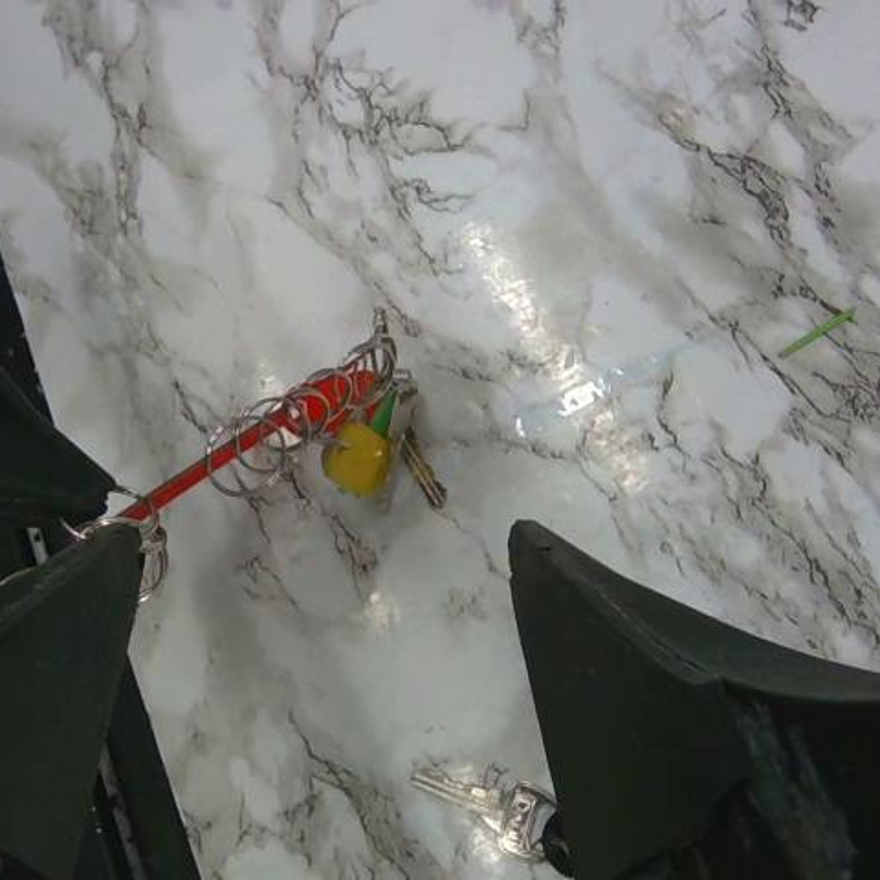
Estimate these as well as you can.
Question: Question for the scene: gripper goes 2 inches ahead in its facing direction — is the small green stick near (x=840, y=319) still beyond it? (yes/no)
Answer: Yes.

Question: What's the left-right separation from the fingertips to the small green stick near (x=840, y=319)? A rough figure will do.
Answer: 7 inches right.

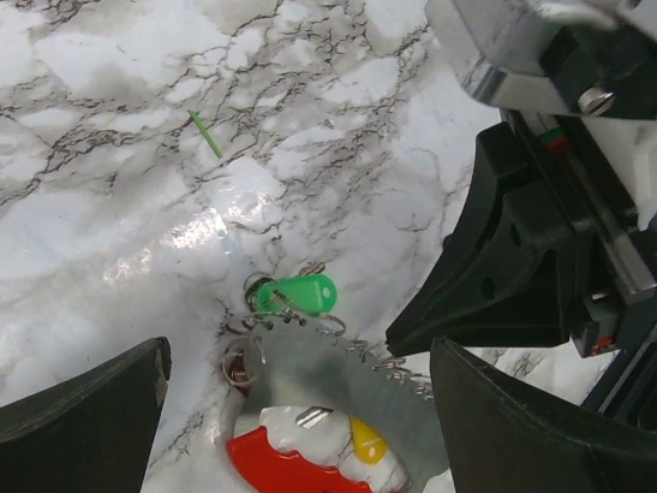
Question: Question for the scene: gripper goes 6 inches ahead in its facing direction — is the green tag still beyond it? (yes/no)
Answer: No.

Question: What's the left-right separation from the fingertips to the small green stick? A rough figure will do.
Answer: 2 inches left.

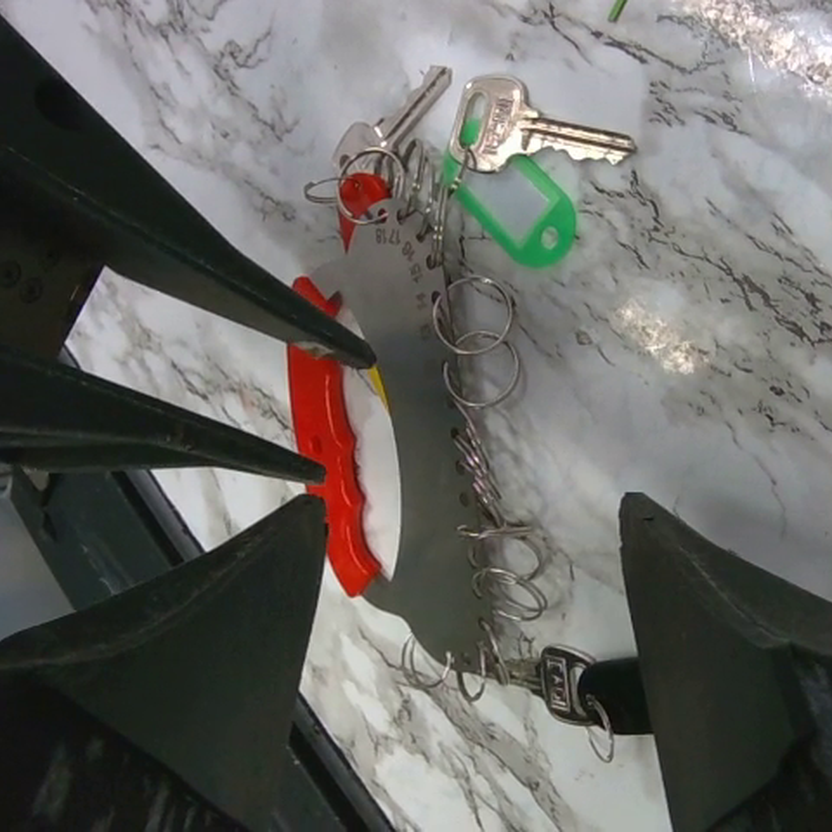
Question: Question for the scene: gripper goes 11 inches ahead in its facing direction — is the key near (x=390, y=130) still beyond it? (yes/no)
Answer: No.

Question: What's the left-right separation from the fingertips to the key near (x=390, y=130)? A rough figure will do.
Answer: 1 inch left.

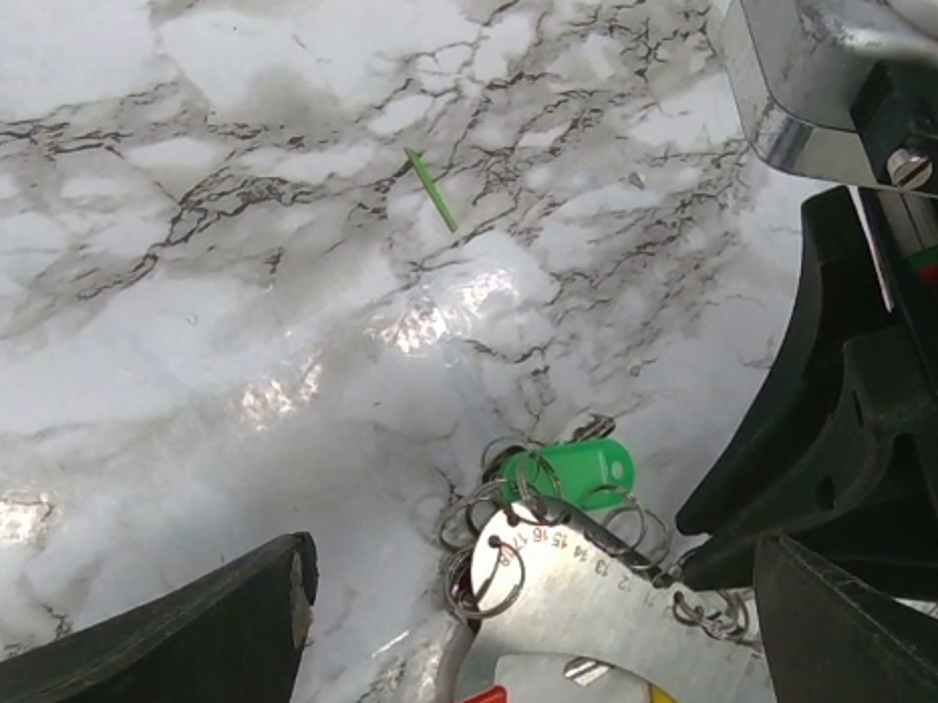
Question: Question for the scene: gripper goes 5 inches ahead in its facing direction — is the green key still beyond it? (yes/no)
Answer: No.

